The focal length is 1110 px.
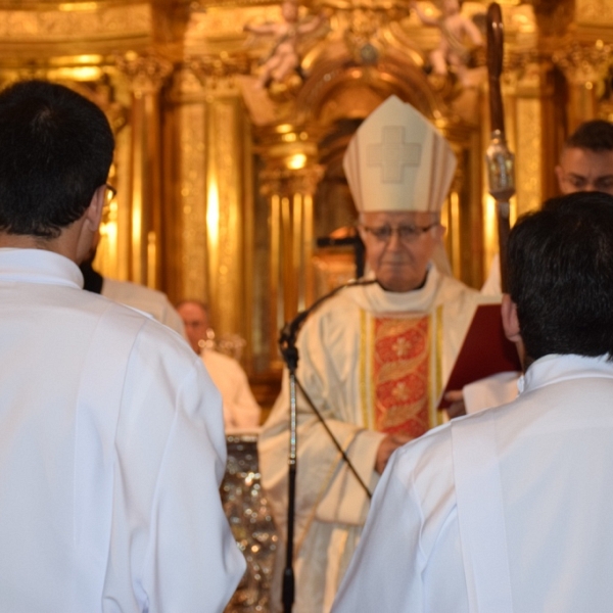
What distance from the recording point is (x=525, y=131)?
986cm

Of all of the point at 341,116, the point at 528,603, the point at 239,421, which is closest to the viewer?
the point at 528,603

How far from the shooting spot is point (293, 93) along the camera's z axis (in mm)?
9594

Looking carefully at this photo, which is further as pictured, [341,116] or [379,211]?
[341,116]

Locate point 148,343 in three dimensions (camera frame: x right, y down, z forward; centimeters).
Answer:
(-29, 7, 203)

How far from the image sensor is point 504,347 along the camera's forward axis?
3723 mm

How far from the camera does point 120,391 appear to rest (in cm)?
199

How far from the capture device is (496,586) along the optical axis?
186 cm

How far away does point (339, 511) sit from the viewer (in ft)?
12.9

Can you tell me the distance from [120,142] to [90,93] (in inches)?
20.0

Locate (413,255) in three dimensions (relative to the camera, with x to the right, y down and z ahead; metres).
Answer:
(0.41, -0.19, 4.23)

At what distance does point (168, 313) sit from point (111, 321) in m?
2.68

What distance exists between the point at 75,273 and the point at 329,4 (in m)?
7.84

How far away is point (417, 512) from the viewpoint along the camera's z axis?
1.92 m

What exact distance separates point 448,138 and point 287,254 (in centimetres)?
171

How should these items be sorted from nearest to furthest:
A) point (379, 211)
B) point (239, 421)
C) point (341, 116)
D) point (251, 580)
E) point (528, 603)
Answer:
point (528, 603), point (379, 211), point (251, 580), point (239, 421), point (341, 116)

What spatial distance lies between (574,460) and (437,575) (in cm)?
31

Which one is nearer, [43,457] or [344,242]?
[43,457]

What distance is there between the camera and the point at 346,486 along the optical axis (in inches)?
156

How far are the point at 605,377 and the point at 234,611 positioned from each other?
368 cm

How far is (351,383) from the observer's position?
14.0 feet

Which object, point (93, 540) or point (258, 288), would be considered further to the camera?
point (258, 288)

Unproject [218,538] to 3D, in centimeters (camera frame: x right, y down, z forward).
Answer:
(-16, 42, 200)
